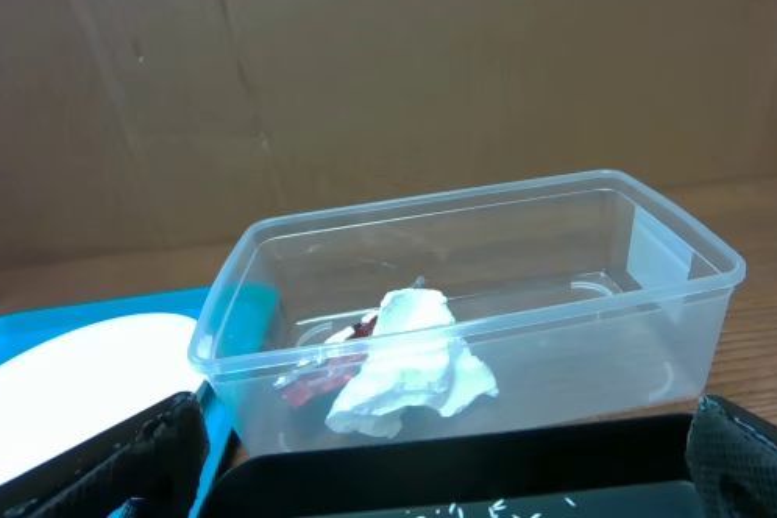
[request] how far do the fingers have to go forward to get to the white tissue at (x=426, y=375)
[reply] 0.156 m.
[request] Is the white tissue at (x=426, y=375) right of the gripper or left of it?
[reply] Left.
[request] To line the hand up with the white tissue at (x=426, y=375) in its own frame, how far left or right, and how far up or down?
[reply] Left by 0.011 m and down by 0.120 m.
